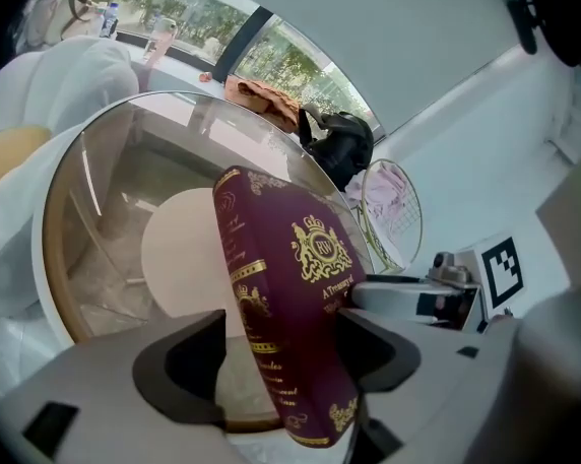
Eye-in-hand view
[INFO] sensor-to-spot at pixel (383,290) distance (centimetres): 10.9
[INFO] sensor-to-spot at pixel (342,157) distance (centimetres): 64.3
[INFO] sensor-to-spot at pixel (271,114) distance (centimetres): 54.7
